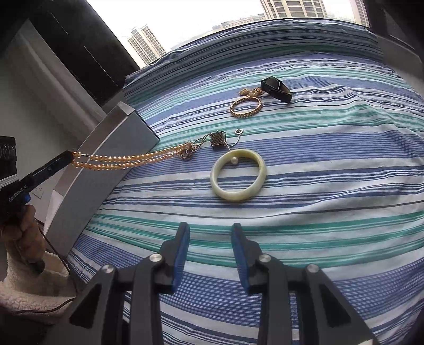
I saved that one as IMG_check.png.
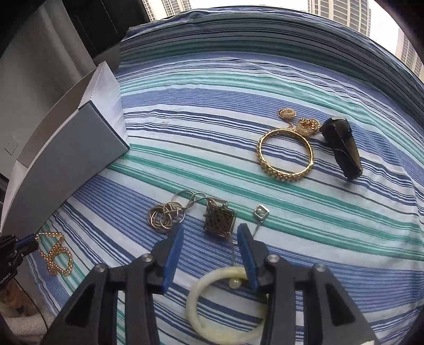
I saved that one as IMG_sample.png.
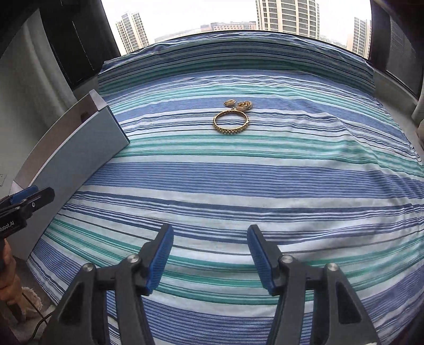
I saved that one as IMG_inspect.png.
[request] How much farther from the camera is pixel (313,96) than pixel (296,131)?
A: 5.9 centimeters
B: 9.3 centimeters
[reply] A: 5.9 centimeters
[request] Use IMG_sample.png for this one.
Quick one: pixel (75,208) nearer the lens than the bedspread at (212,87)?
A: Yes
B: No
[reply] A: Yes
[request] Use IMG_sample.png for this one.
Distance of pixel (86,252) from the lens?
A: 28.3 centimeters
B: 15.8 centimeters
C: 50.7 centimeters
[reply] B: 15.8 centimeters
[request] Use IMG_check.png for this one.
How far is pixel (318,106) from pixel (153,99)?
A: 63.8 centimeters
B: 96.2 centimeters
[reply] A: 63.8 centimeters
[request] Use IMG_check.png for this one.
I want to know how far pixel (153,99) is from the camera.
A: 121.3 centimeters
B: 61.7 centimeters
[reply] B: 61.7 centimeters
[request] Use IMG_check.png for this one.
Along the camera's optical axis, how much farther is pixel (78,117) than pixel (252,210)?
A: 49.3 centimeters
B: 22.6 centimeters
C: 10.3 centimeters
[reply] A: 49.3 centimeters
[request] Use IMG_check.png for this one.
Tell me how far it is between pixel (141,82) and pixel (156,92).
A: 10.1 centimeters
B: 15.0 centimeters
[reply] A: 10.1 centimeters
